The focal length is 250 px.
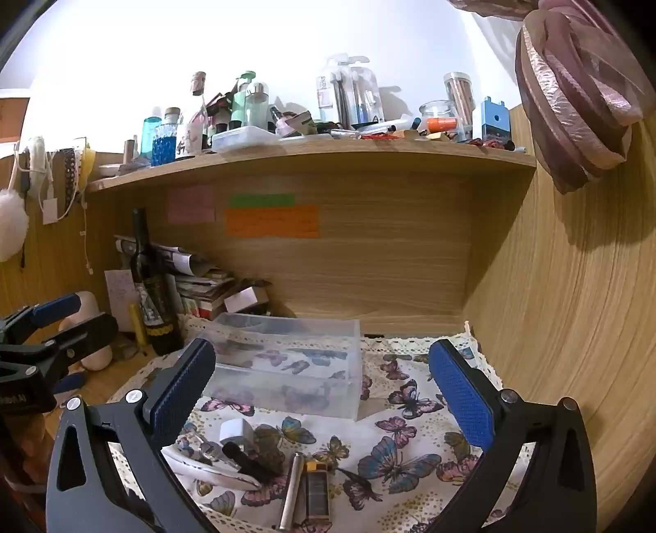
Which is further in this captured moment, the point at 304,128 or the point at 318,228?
the point at 318,228

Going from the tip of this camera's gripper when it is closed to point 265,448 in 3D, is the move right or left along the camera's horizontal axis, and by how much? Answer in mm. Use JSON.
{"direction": "left", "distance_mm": 71}

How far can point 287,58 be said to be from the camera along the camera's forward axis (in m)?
0.42

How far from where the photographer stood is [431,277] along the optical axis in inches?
19.41

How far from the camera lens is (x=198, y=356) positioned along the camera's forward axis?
0.09m

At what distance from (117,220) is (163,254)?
0.19 m

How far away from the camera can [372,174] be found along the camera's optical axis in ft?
1.50

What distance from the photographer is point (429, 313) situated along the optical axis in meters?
0.51

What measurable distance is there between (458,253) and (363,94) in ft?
1.20

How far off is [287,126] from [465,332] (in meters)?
0.47

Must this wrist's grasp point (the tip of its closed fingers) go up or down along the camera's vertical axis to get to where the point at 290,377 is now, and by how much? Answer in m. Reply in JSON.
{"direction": "down", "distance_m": 0.092}

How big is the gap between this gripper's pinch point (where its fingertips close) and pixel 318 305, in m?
0.42

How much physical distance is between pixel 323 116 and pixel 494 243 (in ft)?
1.24

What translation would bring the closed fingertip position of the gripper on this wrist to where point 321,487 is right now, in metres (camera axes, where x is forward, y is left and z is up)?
(0.061, 0.001, -0.186)

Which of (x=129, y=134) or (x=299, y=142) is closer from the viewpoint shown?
(x=299, y=142)

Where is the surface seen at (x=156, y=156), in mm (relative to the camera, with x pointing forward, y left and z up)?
(320, 275, 191)

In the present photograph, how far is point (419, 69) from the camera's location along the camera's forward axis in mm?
385

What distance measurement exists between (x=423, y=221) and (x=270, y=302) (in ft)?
1.23

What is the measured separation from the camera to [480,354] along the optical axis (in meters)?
0.34

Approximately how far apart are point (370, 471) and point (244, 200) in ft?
1.73

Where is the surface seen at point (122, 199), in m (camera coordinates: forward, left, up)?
(0.448, 0.479, 0.174)

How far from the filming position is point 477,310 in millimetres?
413

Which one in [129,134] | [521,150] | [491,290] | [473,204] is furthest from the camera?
[129,134]

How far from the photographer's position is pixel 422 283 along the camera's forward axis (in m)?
0.50

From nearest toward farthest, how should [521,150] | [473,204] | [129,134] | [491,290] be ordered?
[521,150] < [491,290] < [473,204] < [129,134]

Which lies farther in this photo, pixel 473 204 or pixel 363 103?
pixel 473 204

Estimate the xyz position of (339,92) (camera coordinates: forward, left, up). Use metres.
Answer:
(0.381, -0.032, 0.331)
